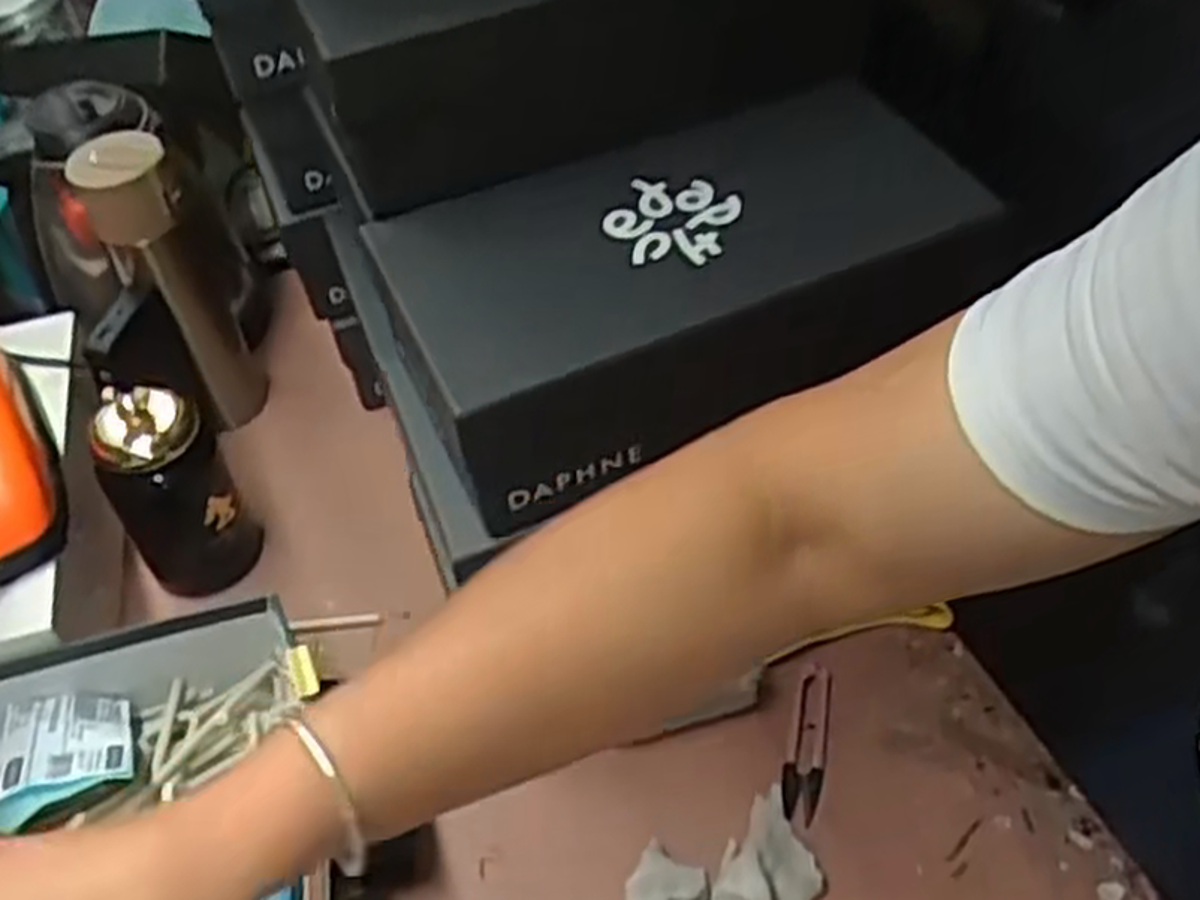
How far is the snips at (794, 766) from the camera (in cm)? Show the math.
Endpoints: (826, 669), (804, 828)
Real size ≈ 9.6 cm
Size in pixels = sqrt((826 - 804)^2 + (828 - 669)^2) = 161 px
Focal length ≈ 1200 px
Distance = focal length * real size / size in pixels = 1200 * 9.6 / 161 = 71.6 cm
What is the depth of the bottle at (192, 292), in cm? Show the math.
Endpoints: (100, 136), (245, 425)
Real size ≈ 24.1 cm
Size in pixels = sqrt((245 - 100)^2 + (425 - 136)^2) = 323 px
Distance = focal length * real size / size in pixels = 1200 * 24.1 / 323 = 89.5 cm
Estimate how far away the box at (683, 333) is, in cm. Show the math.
Endpoints: (437, 422), (964, 168)
Real size ≈ 31.6 cm
Size in pixels = sqrt((964 - 437)^2 + (422 - 168)^2) = 585 px
Distance = focal length * real size / size in pixels = 1200 * 31.6 / 585 = 64.8 cm
